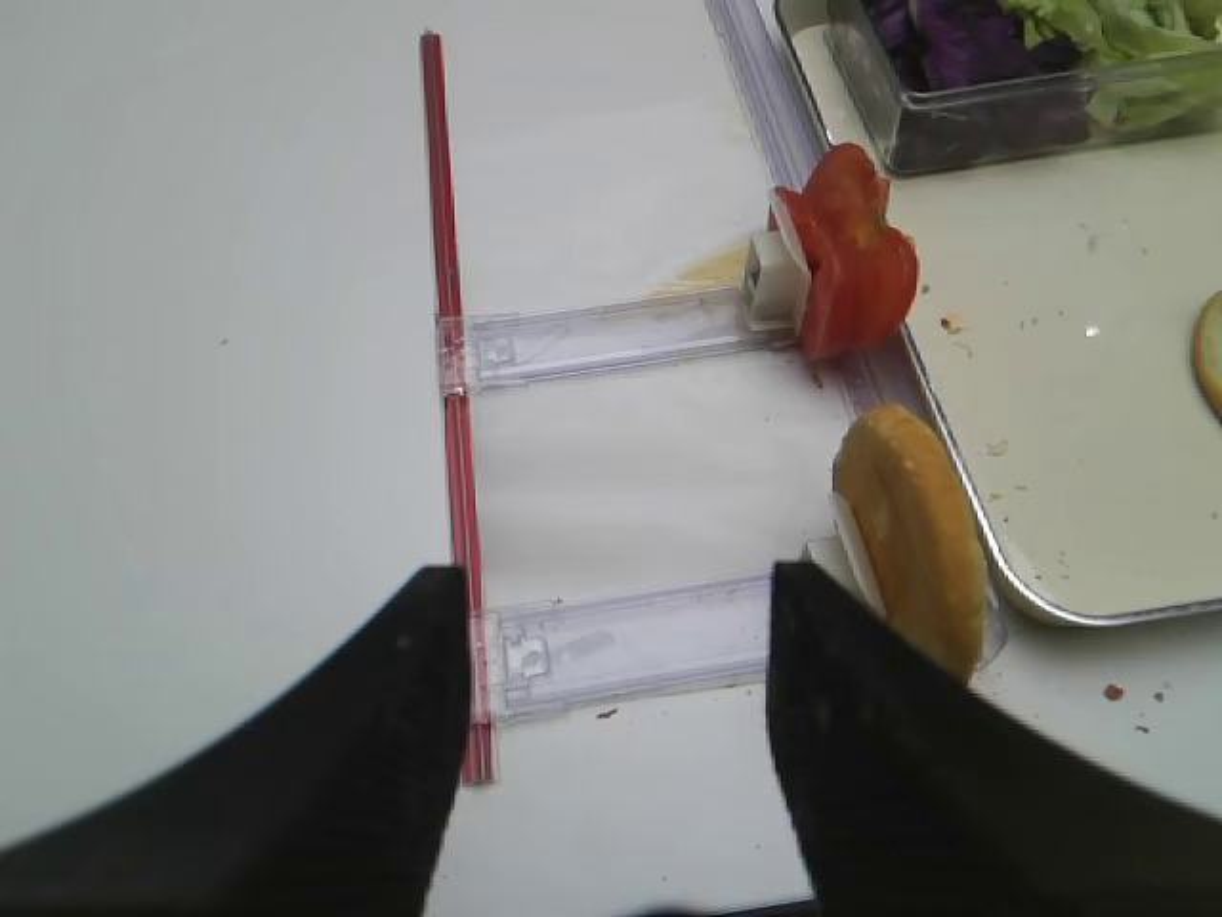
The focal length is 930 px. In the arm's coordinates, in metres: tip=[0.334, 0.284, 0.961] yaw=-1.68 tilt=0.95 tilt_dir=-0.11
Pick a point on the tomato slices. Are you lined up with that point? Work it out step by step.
Tomato slices: pixel (852, 268)
Spot straight below the gripper: (613, 861)
Gap right in the image ~ 0.093 m
Gap up in the image ~ 0.197 m
Image right, in the arm's axes = (cos(yaw), sin(yaw)) = (cos(-1.68), sin(-1.68)) = (-0.109, -0.994)
Image up, in the arm's axes = (-sin(yaw), cos(yaw)) = (0.994, -0.109)
Move = gap right * image right + gap up * image up = 0.093 * (-0.109, -0.994) + 0.197 * (0.994, -0.109) = (0.186, -0.114) m
New position = tip + move = (0.334, 0.284) + (0.186, -0.114) = (0.520, 0.170) m
Distance to move = sqrt(0.186**2 + (-0.114)**2) = 0.218 m
Lined up (within 0.02 m)? 0.218 >= 0.02, so no
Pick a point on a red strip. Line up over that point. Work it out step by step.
Red strip: pixel (451, 381)
Spot straight below the gripper: (613, 861)
Gap right in the image ~ -0.067 m
Gap up in the image ~ 0.187 m
Image right, in the arm's axes = (cos(yaw), sin(yaw)) = (cos(-1.68), sin(-1.68)) = (-0.109, -0.994)
Image up, in the arm's axes = (-sin(yaw), cos(yaw)) = (0.994, -0.109)
Move = gap right * image right + gap up * image up = -0.067 * (-0.109, -0.994) + 0.187 * (0.994, -0.109) = (0.193, 0.046) m
New position = tip + move = (0.334, 0.284) + (0.193, 0.046) = (0.527, 0.330) m
Distance to move = sqrt(0.193**2 + 0.046**2) = 0.198 m
Already lined up (within 0.02 m)? 0.198 >= 0.02, so no
